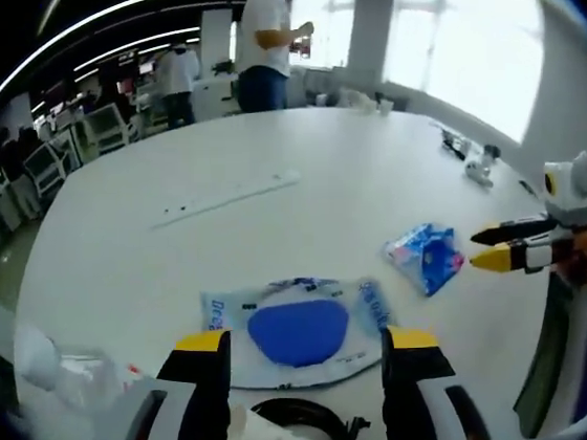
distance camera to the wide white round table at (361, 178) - 0.49 m.
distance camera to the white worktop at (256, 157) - 0.54 m.
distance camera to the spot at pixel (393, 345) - 0.08 m.
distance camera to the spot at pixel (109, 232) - 0.33 m.
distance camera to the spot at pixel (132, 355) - 0.18 m.
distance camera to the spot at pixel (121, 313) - 0.22 m.
